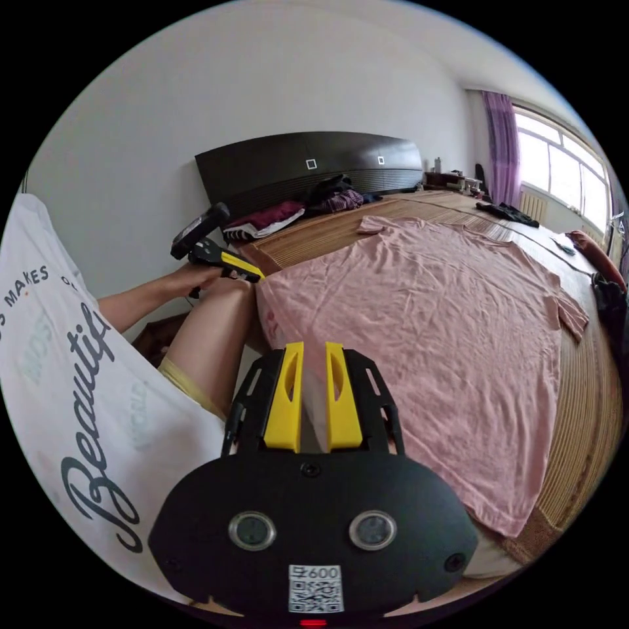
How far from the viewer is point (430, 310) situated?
0.394m

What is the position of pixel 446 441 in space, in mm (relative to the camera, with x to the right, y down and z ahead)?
(199, 179, 199)

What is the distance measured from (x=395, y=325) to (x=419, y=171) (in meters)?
2.771

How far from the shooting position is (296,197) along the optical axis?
1443 mm

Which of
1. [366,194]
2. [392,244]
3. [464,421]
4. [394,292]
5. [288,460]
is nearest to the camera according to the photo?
[288,460]

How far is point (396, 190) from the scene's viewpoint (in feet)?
5.680

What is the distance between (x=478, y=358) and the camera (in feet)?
0.916

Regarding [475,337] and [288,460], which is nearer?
[288,460]

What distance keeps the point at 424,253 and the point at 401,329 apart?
411mm

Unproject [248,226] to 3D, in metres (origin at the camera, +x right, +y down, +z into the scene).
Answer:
(-0.476, -0.697, 1.183)

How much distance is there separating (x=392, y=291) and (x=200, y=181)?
1.606 metres

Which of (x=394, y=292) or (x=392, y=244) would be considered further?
(x=392, y=244)

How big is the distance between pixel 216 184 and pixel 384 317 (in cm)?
160.5

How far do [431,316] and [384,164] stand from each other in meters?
2.232

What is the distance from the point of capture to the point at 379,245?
0.666 metres

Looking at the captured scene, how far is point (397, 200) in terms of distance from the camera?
1.285 m

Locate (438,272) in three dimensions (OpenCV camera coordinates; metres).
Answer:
(0.388, -0.158, 0.490)

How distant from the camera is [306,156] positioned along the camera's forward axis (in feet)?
4.208

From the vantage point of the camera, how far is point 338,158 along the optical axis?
138.6cm

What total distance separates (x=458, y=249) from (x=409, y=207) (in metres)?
0.751

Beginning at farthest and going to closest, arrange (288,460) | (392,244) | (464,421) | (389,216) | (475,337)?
(389,216)
(392,244)
(475,337)
(464,421)
(288,460)

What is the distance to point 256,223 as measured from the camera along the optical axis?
1190 millimetres

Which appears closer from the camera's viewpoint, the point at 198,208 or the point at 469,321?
the point at 469,321
